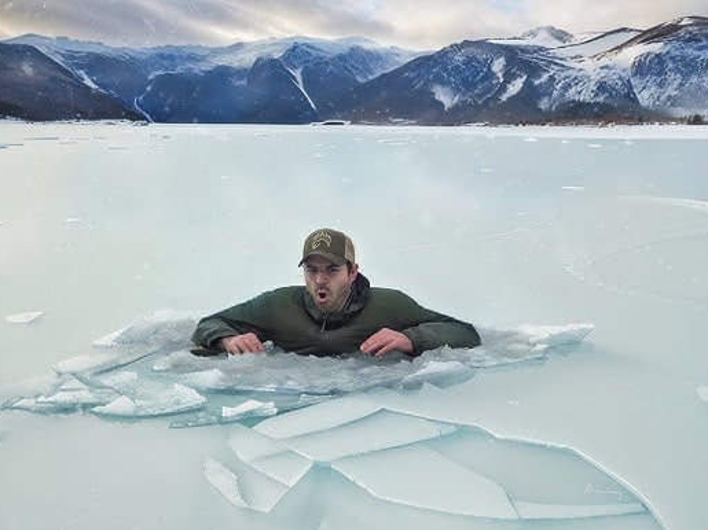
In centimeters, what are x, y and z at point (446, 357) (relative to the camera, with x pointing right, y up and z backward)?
(55, -55, -452)

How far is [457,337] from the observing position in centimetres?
469

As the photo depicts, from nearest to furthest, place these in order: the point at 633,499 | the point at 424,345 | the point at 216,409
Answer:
the point at 633,499 → the point at 216,409 → the point at 424,345

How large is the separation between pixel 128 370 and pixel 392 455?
1949 mm

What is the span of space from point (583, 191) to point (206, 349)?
12.4m

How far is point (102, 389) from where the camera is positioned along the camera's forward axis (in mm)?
4010

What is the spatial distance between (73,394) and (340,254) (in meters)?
1.56

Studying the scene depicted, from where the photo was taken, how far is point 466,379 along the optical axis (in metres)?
4.32

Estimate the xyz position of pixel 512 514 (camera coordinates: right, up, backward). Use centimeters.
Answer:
(55, -88, -268)

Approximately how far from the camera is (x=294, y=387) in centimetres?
400

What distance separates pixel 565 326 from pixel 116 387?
3005 mm

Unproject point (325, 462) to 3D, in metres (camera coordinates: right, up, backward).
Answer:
(-0.12, -0.79, -3.03)

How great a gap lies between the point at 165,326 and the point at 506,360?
7.65 feet

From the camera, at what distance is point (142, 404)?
12.2 ft

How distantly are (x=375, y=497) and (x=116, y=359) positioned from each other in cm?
230

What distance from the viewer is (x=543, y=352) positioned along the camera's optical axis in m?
4.82

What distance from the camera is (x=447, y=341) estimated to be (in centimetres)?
463

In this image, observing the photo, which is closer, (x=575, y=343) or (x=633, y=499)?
(x=633, y=499)

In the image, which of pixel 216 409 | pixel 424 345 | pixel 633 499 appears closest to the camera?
pixel 633 499

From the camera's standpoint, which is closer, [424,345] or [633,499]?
[633,499]

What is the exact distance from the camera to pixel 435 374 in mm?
4290

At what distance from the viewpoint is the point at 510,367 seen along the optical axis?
4.55 metres

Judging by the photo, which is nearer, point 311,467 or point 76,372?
point 311,467
